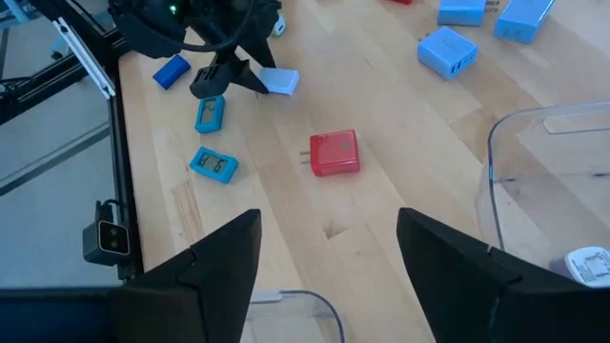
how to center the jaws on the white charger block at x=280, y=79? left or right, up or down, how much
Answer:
5 cm to the left and 2 cm up
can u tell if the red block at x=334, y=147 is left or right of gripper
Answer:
right
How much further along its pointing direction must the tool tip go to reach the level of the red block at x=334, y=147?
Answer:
about 26 cm
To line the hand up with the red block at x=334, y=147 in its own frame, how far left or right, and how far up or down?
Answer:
2 cm to the right and 5 cm down
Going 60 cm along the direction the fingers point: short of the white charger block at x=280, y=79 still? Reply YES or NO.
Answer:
NO
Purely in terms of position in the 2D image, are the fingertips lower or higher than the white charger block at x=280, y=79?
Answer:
lower
